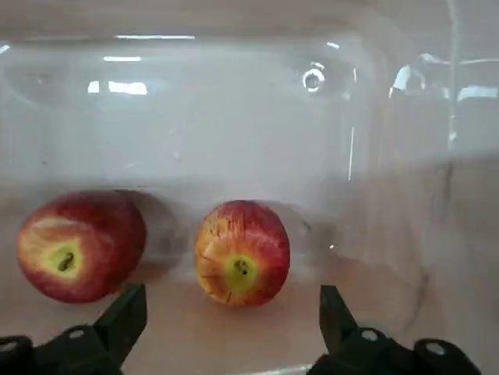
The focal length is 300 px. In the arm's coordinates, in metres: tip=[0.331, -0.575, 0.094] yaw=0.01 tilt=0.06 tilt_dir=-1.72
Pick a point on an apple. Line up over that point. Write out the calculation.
Apple: pixel (241, 251)
Spot straight below the gripper: (238, 266)
Error right in the picture ≈ 0.002 m
Error up in the picture ≈ 0.009 m
Picture right, in the arm's axes = (cos(yaw), sin(yaw)) = (cos(0.01), sin(0.01)) = (1.000, 0.010)
Picture up, in the arm's axes = (-sin(yaw), cos(yaw)) = (-0.010, 1.000)
Move = error right × picture right + error up × picture up = 0.002 × (1.000, 0.010) + 0.009 × (-0.010, 1.000) = (0.002, 0.009) m
Target = tip + move = (0.331, -0.575) + (0.002, 0.009) = (0.333, -0.566) m
Distance to move = √(0.002² + 0.009²) = 0.009 m
Lined up before the move (within 0.02 m)? 0.009 < 0.02, so yes
